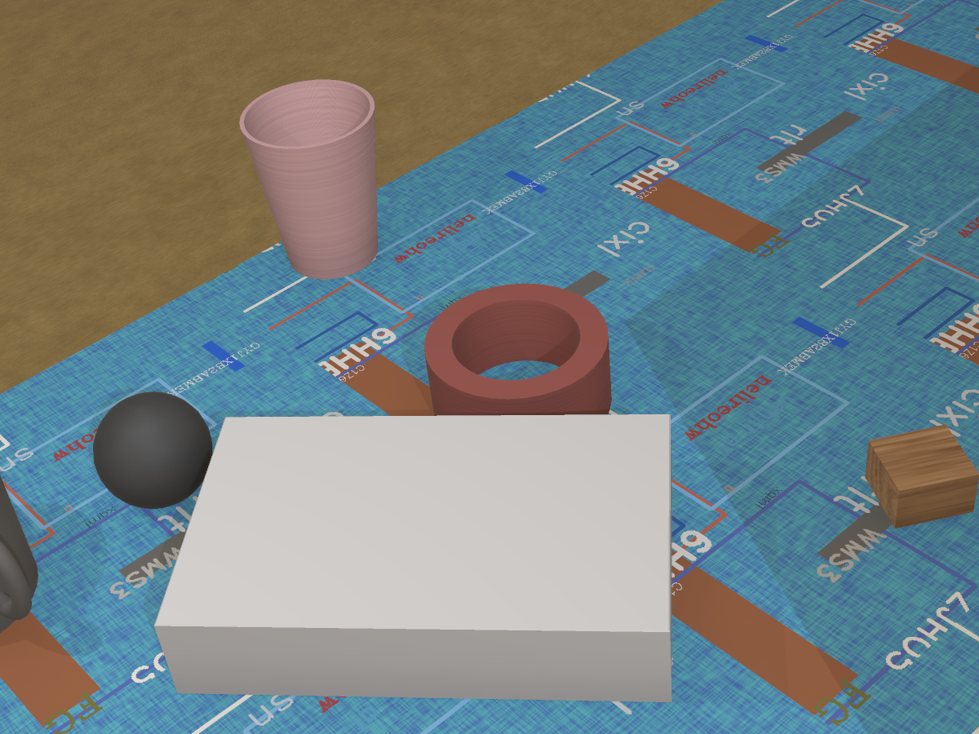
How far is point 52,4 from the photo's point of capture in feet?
11.74

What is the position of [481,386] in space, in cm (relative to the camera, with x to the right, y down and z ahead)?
(-0.4, 1.1, 85.8)

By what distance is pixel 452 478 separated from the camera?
794 mm

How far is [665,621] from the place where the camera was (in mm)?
706

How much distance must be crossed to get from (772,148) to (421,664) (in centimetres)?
54.4

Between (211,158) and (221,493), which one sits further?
(211,158)

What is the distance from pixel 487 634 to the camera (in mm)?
715

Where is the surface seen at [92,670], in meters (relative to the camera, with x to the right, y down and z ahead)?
(-0.206, 0.158, 0.784)

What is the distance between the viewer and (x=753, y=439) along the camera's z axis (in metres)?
0.87

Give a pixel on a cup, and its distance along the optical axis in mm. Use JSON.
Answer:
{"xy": [318, 177], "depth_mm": 972}

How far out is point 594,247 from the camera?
1.04 meters

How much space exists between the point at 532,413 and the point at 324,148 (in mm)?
233

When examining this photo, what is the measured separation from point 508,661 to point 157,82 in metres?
2.70

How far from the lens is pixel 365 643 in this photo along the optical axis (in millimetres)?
727

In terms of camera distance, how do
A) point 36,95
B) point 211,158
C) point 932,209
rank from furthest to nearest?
1. point 36,95
2. point 211,158
3. point 932,209

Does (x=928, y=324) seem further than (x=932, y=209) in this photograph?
No

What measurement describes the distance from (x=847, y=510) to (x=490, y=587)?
216 millimetres

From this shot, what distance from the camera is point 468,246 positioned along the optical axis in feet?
3.45
